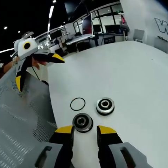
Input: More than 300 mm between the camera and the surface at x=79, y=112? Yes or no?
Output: No.
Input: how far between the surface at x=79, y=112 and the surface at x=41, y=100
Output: 148 mm.
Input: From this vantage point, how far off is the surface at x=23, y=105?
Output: 148 mm.
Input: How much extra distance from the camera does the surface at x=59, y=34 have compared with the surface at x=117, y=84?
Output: 2565 mm.
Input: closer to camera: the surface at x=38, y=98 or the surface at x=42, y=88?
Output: The surface at x=38, y=98.
